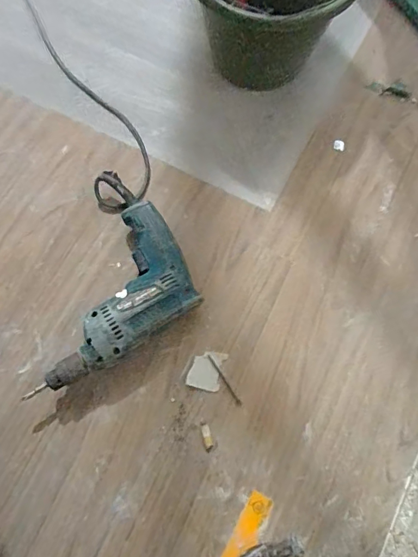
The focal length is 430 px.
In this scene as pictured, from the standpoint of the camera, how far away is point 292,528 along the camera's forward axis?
0.504 meters

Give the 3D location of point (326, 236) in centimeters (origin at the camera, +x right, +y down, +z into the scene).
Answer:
(16.6, -5.9, 61.1)

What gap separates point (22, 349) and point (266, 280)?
0.341 metres

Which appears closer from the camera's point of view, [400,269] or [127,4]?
[400,269]

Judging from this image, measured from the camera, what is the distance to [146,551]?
19.80 inches

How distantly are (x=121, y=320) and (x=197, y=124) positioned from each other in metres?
0.347

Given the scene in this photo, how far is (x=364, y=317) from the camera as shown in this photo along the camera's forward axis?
57.4 cm

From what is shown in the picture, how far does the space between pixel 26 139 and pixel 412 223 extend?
1.960 feet

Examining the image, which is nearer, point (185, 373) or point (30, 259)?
point (185, 373)

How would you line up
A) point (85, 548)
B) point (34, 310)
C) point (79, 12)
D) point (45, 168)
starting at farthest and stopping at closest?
point (79, 12), point (45, 168), point (34, 310), point (85, 548)

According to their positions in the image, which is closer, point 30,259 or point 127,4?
point 30,259

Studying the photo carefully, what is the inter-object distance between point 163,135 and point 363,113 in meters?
0.314

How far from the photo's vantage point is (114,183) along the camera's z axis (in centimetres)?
61.6

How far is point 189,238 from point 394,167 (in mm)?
325

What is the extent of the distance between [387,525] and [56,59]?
84.2 centimetres

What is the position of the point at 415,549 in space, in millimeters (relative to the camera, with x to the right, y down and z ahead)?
(238, 313, 499)

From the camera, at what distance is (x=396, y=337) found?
0.562 metres

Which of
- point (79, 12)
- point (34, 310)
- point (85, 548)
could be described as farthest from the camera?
point (79, 12)

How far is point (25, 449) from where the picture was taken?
1.760 feet

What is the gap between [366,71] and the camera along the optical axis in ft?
2.242

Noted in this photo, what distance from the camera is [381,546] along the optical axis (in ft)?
1.628

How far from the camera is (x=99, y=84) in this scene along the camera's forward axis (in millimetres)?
716

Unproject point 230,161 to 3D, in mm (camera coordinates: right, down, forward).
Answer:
(33, -178, 656)
